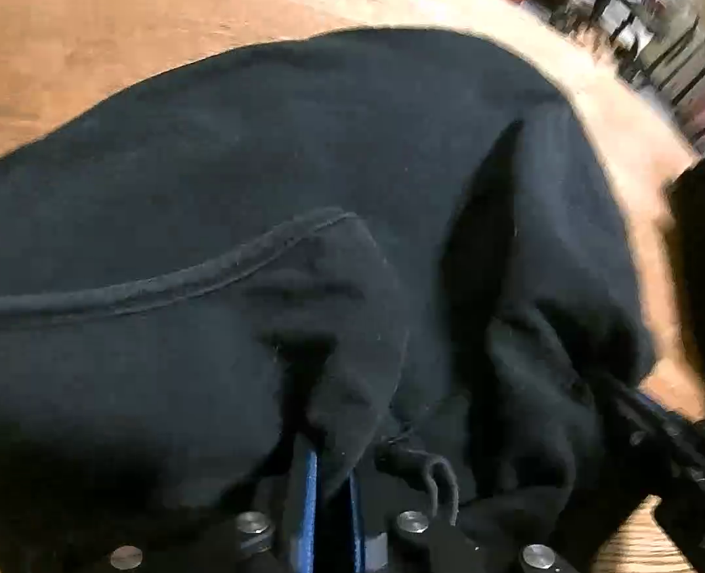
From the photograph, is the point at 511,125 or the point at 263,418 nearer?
the point at 263,418

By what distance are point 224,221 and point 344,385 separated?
0.065 m

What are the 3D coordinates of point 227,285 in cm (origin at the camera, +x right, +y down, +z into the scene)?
(-3.6, -0.1, 11.4)

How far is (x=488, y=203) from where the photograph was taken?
0.164m

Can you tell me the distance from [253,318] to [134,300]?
0.118 feet

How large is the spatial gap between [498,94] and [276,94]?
12.6 cm

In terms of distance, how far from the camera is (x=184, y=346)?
10.4 cm

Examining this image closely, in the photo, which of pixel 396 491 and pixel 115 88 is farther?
pixel 115 88

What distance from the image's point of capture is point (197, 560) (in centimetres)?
5.5

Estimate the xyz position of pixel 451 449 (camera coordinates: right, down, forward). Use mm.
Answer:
(33, 53, 122)

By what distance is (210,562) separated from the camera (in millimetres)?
56

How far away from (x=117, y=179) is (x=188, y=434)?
0.296 feet

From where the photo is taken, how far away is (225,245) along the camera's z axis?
123mm

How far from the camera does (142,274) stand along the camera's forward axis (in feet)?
0.367

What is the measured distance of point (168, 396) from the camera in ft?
0.319

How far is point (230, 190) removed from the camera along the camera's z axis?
130 mm

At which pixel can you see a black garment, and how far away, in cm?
[237,205], 12.9 cm

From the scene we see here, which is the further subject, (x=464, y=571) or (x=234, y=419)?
(x=234, y=419)
